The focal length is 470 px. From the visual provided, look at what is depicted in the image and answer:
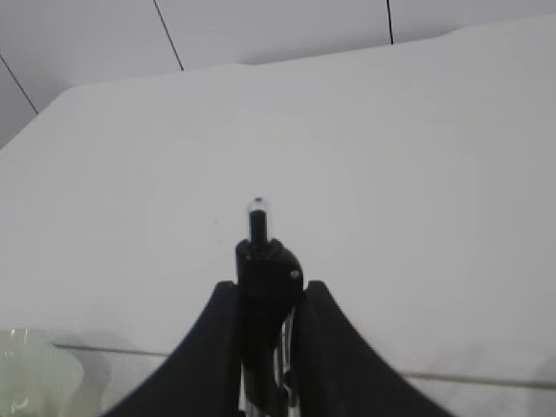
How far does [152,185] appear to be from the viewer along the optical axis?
0.65 m

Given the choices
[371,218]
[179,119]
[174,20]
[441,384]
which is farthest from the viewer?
[174,20]

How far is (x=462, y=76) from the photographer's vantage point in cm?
64.9

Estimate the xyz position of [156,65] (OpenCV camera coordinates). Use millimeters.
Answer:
(-244, -288, 936)

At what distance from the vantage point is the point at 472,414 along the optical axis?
32.4 cm

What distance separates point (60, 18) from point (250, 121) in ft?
1.60

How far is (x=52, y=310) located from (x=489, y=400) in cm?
42.9

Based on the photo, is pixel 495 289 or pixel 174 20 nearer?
pixel 495 289

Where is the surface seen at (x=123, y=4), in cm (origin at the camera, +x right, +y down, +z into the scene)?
(-28.3, -37.5, 85.5)

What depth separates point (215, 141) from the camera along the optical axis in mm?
696

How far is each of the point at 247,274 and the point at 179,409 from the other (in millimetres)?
44

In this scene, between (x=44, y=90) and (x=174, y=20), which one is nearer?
(x=174, y=20)

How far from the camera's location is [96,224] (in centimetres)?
61.3

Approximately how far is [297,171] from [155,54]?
497 mm

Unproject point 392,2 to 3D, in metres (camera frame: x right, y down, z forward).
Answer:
(0.185, -0.332, 0.754)

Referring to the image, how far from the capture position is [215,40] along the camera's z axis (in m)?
0.87

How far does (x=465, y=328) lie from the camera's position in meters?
0.37

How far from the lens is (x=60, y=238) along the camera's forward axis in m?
0.61

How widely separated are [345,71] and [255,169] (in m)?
0.26

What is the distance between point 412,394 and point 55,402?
1.347ft

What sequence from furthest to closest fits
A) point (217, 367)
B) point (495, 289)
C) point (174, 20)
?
point (174, 20)
point (495, 289)
point (217, 367)

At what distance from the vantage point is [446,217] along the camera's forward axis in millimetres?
463

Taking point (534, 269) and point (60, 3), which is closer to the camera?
point (534, 269)
